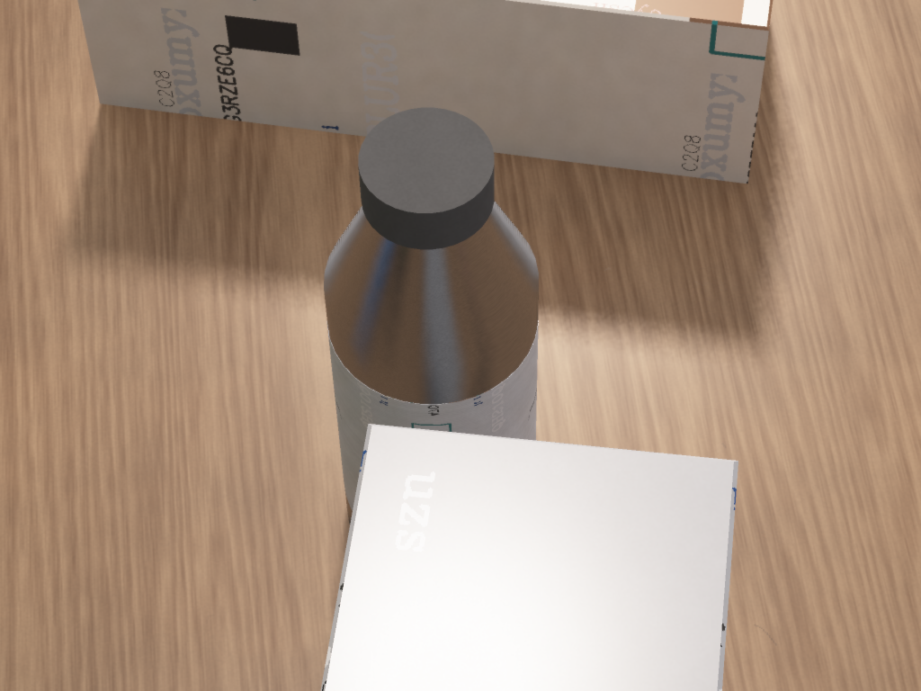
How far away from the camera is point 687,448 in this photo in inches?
25.52

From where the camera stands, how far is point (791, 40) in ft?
2.403

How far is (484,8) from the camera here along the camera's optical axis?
657 millimetres

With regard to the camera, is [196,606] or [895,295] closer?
[196,606]

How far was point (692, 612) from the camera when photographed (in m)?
0.376

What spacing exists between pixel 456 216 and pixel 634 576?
0.497 ft

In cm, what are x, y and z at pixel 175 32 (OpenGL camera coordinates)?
(-8.3, 9.1, -68.8)

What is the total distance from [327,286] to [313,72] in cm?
15.5

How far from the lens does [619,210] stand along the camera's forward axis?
69.6 cm

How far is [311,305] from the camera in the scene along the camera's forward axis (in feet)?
2.223

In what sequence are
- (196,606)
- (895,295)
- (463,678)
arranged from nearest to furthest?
(463,678) → (196,606) → (895,295)

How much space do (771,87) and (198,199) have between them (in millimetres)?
178

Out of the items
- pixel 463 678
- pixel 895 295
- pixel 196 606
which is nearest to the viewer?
pixel 463 678

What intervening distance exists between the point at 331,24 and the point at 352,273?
0.154m

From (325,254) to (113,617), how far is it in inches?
5.11

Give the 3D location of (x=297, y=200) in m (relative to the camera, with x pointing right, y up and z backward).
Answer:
(-0.048, 0.043, -0.700)

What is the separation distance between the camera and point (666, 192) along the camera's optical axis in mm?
699

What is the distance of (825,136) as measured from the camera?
0.711 meters

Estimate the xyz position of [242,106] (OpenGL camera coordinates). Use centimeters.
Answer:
(-6.6, 7.2, -71.0)

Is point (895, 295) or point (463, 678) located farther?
point (895, 295)

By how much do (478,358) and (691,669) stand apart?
0.595 ft

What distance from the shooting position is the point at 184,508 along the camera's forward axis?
640 millimetres
